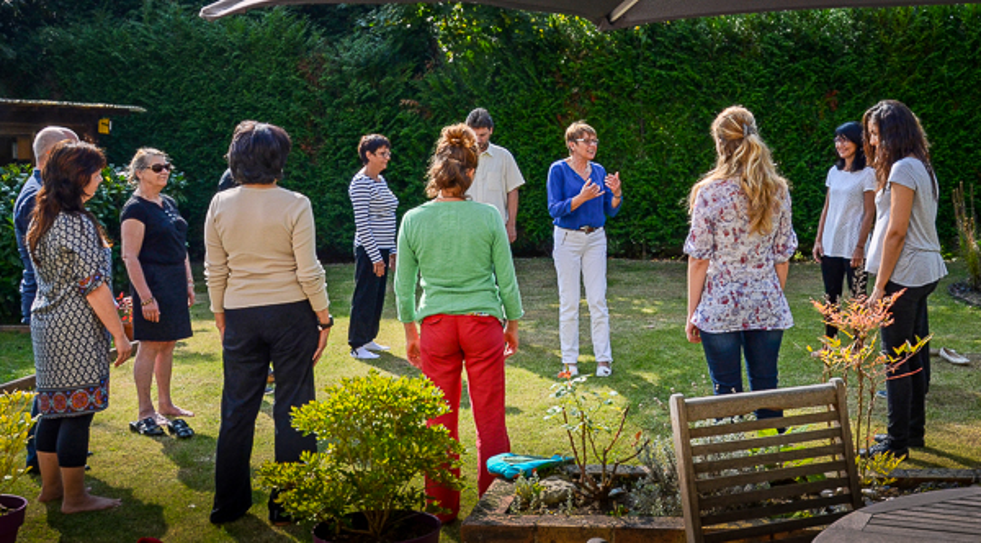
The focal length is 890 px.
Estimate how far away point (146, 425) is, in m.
5.617
